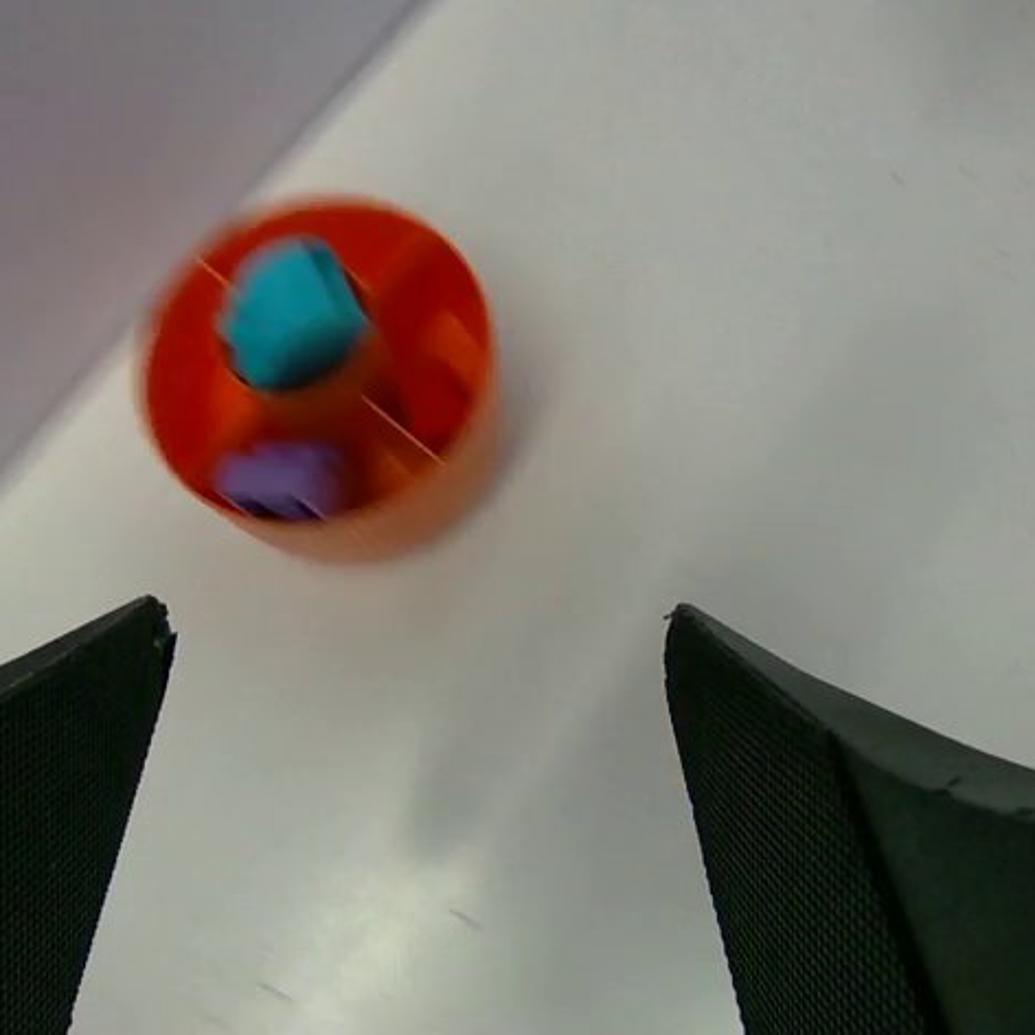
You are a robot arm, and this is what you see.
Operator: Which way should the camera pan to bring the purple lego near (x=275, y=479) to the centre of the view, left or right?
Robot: left
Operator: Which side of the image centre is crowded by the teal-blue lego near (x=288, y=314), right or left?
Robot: left
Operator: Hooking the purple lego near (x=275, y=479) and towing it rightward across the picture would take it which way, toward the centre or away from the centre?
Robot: toward the centre
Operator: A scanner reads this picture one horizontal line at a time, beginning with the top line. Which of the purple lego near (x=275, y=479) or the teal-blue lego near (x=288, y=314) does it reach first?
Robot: the teal-blue lego
